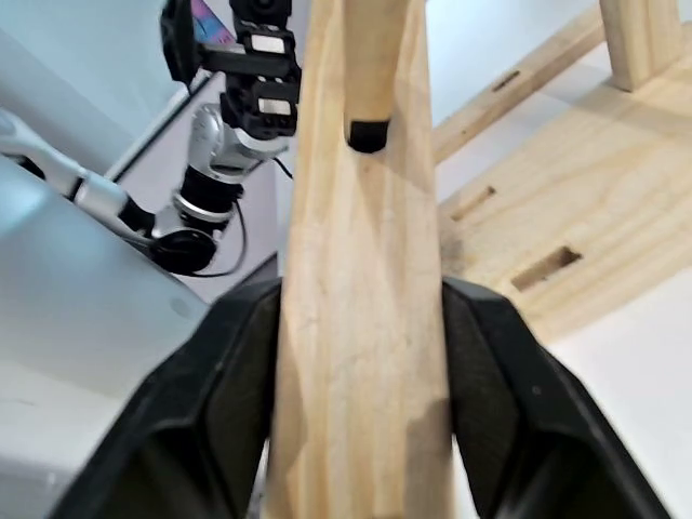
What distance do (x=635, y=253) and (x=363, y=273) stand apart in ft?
0.498

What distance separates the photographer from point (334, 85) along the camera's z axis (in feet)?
0.365

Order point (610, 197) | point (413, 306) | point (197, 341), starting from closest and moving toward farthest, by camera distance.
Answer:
point (197, 341) < point (413, 306) < point (610, 197)

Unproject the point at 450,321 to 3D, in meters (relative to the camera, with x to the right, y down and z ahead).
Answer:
(0.024, 0.011, 0.080)

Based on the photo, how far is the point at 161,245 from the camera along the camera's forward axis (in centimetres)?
40.8

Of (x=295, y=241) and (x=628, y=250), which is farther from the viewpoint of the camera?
(x=628, y=250)

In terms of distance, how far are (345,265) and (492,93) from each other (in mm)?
326

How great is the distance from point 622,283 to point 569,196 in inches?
2.44

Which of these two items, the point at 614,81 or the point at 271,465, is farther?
the point at 614,81

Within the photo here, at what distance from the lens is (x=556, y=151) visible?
225mm

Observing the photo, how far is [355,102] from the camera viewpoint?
0.089 metres

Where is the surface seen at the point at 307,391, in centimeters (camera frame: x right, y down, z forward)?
(-1.0, 2.7, 7.7)

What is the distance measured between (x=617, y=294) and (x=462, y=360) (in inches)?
5.67

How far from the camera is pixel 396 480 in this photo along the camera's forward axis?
70 mm

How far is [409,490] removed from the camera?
2.75 inches

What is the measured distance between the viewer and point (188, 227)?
413 mm

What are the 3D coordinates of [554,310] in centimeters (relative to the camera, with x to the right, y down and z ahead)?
(10.4, 1.8, 16.8)

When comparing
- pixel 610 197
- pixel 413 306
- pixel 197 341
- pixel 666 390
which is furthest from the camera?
pixel 610 197

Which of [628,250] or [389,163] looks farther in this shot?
[628,250]

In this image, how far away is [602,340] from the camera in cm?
16.5

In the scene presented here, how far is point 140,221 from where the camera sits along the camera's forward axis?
40.2cm

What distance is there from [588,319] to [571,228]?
0.051m

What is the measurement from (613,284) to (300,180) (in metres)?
0.163
